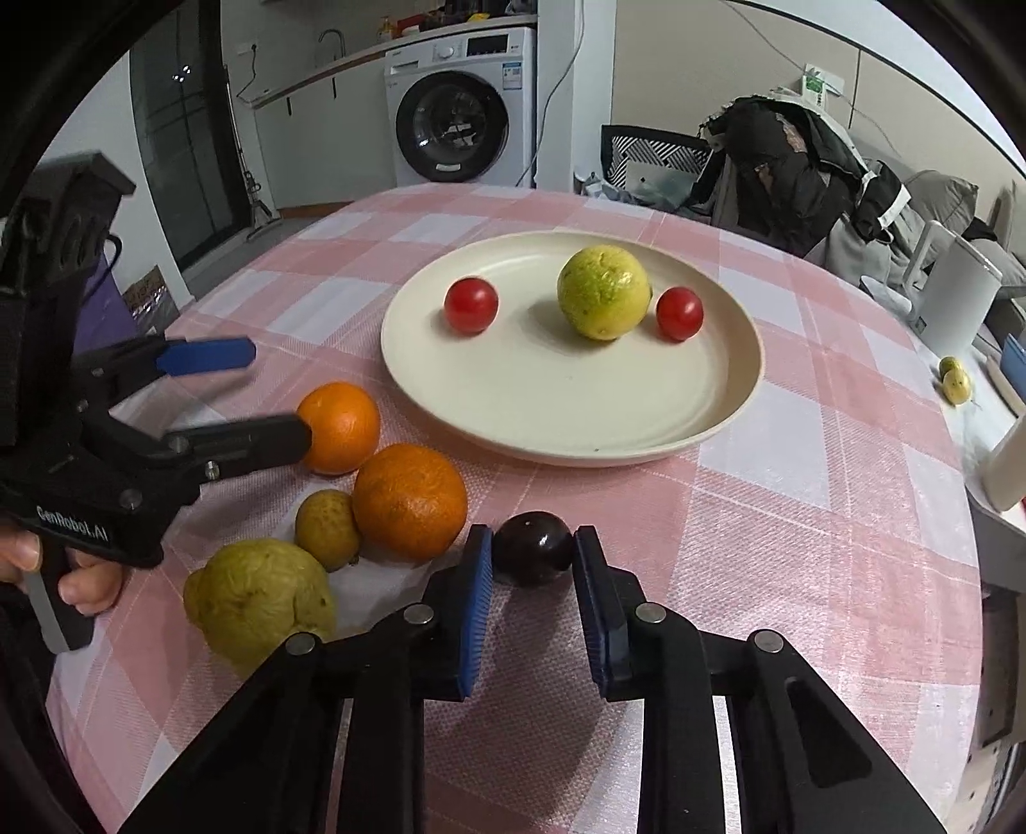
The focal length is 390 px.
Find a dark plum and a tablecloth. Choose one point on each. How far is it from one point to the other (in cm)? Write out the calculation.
Dark plum: pixel (534, 547), depth: about 11.5 cm
Tablecloth: pixel (802, 546), depth: about 13.4 cm
Gap in the image plane: about 11.5 cm
Depth gap = 13.4 - 11.5 = 1.9 cm
Straight-line distance = sqrt(gap in the image plane^2 + depth gap^2) = sqrt(11.5^2 + 1.9^2) = 11.7 cm
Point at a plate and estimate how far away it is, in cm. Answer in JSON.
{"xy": [738, 398], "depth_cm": 16.0}
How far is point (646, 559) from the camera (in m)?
0.136
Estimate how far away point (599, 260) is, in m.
0.178
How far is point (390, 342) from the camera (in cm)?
17.8
